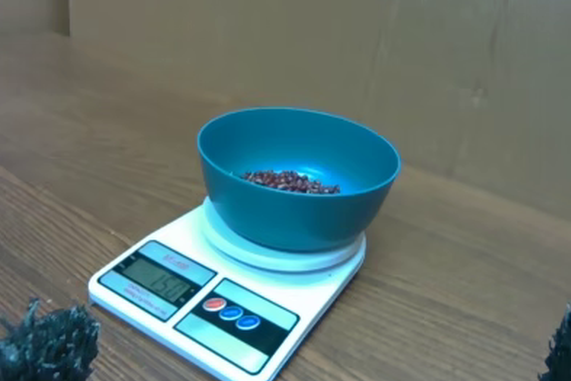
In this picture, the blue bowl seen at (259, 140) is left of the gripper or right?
left
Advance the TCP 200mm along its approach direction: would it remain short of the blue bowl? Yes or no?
yes
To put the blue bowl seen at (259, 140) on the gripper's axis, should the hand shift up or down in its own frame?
down
